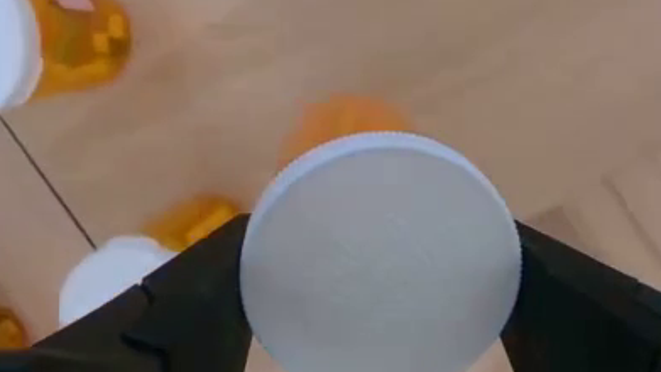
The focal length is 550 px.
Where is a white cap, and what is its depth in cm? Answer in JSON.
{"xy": [381, 261], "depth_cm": 8.5}
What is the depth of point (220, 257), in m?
0.083
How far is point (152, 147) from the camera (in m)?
0.216
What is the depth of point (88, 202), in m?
0.225
